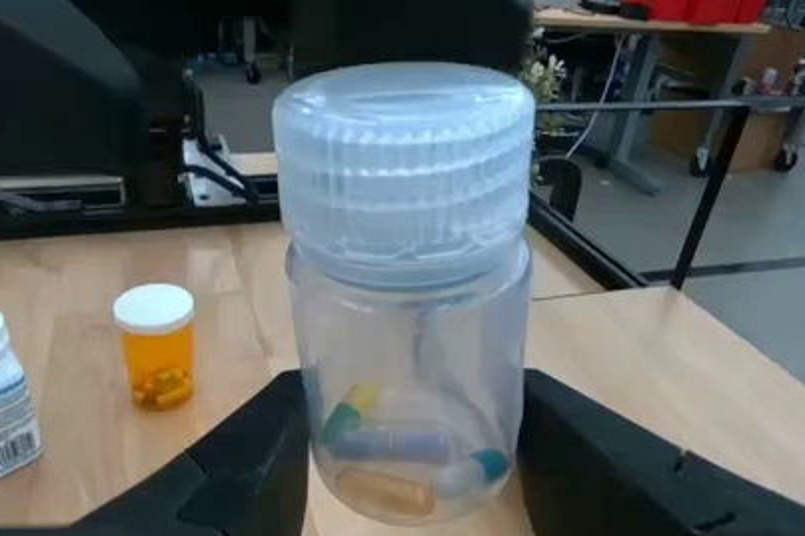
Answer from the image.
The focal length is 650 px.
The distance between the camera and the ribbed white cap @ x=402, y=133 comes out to 7.4 cm.
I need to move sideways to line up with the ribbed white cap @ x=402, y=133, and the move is 0.4 cm to the left.
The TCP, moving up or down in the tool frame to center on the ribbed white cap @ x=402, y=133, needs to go 4.6 cm up.
